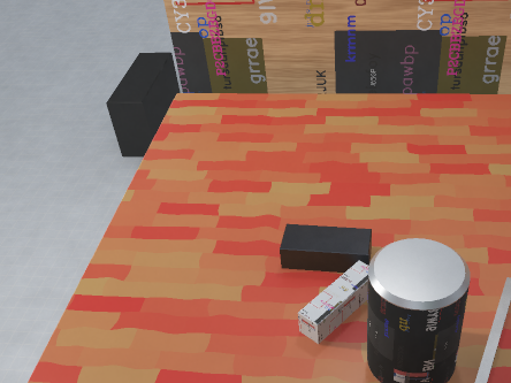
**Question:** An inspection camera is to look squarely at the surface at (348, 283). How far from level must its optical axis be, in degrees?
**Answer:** approx. 90°

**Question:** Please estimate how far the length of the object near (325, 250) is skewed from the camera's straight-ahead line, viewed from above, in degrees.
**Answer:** approx. 73°

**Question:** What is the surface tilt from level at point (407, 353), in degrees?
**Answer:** approx. 90°

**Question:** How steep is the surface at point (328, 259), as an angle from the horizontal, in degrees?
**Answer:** approx. 90°

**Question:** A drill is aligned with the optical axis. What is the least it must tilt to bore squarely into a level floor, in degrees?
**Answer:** approx. 53°

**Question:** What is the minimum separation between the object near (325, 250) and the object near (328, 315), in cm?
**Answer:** approx. 0.7 cm

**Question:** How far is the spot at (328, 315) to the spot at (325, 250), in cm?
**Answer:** approx. 8.2 cm

